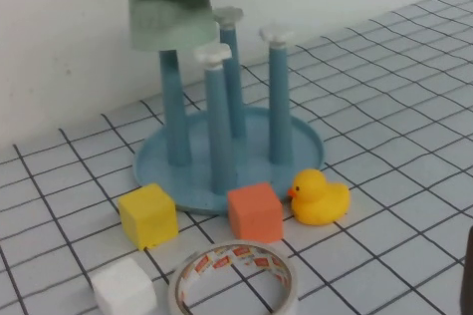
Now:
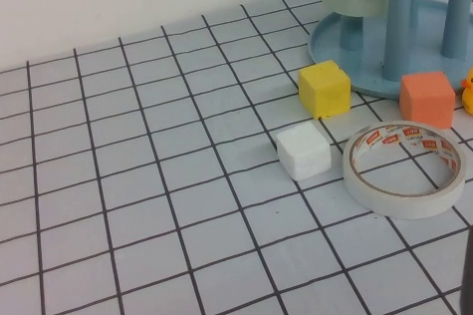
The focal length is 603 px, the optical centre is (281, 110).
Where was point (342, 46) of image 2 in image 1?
[170, 163]
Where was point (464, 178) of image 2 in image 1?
[297, 297]
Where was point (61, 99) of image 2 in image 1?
out of view
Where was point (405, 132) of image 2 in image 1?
[236, 252]
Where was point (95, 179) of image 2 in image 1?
out of view
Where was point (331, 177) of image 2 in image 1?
out of view
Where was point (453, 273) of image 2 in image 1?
out of view
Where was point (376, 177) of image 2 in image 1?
[208, 310]
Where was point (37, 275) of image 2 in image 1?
out of view
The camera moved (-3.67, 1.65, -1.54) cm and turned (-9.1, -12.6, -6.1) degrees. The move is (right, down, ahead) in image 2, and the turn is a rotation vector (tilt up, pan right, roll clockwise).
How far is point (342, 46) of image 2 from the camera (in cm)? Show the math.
In image 1: (170, 163)
Lens distortion: small
Without the rotation = (170, 163) rotated by (9.1, 12.6, 6.1) degrees = (304, 62)
Parallax in x = 304 - 342 = -38 px
Pixels from centre = 304 - 281 = 23 px
Depth = (focal length × move right - pixels from centre × move ahead) / parallax = (603 × (-3.67) - 23 × (-1.54)) / (-38) = (-2213.01 - (-35.42)) / (-38) = -2177.59 / (-38) = 57.3 cm
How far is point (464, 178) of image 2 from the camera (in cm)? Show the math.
In image 1: (297, 297)
Lens distortion: small
Without the rotation = (297, 297) rotated by (9.1, 12.6, 6.1) degrees = (415, 207)
Parallax in x = 415 - 464 = -49 px
Pixels from centre = 415 - 281 = 134 px
Depth = (focal length × move right - pixels from centre × move ahead) / parallax = (603 × (-3.67) - 134 × (-1.54)) / (-49) = (-2213.01 - (-206.36)) / (-49) = -2006.65 / (-49) = 41.0 cm
